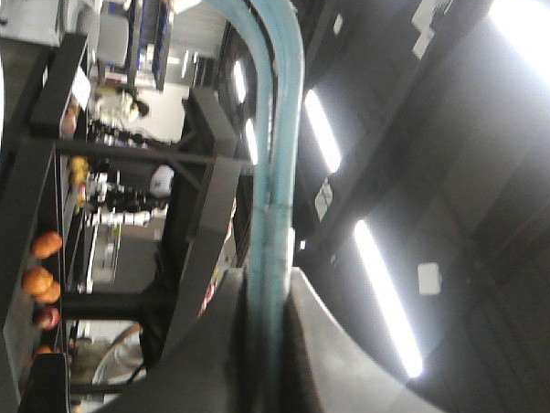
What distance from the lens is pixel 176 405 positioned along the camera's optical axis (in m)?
0.06

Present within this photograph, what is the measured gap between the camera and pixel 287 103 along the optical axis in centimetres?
10.9

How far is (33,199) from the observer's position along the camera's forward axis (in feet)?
4.51

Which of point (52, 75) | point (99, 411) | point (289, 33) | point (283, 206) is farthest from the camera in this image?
point (52, 75)

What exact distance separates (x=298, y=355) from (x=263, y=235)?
0.100 feet

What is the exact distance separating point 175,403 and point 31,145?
1691 millimetres

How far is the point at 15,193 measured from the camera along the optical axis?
4.507ft

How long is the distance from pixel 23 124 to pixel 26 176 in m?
0.32

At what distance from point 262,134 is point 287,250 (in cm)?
2.9

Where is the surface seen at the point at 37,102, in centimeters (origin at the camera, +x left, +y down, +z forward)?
(89.8, -39.3, 169.0)

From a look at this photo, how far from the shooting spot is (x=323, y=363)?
0.257 feet

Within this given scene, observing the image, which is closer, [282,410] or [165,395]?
[165,395]

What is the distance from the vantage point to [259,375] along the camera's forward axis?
92mm

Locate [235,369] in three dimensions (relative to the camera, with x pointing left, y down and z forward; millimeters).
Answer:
(7, 29, 82)

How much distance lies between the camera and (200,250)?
61.32 inches

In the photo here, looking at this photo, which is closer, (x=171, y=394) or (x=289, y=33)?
(x=171, y=394)

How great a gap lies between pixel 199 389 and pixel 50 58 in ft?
7.39

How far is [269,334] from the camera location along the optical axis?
0.318 ft

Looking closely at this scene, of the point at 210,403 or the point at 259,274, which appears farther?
the point at 259,274

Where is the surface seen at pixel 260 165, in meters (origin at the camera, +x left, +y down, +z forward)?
(0.004, -0.010, 0.115)

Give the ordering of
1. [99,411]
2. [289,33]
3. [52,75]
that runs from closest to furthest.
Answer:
1. [99,411]
2. [289,33]
3. [52,75]

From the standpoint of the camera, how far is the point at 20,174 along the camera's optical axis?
4.686 feet

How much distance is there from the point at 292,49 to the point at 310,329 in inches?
2.30
